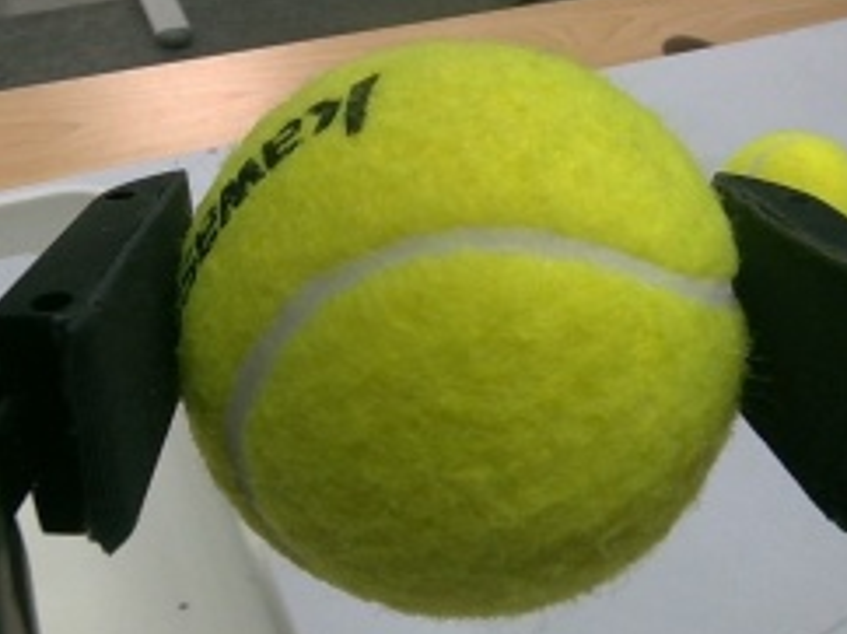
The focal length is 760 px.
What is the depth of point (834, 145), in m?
0.337
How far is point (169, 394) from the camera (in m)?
0.096
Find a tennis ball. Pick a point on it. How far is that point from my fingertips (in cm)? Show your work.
Where the fingertips would meet: at (432, 257), depth ≈ 10.8 cm
Tennis ball: at (463, 348), depth ≈ 7.3 cm
Ahead = object depth − fingertip depth = 7.3 − 10.8 = -3.5 cm
Right of the fingertips ≈ 0.2 cm
Down from the fingertips ≈ 1.0 cm
Distance = √(ahead² + right² + down²) = √((-3.5)² + 0.2² + 1.0²) = 3.6 cm
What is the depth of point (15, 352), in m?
0.074
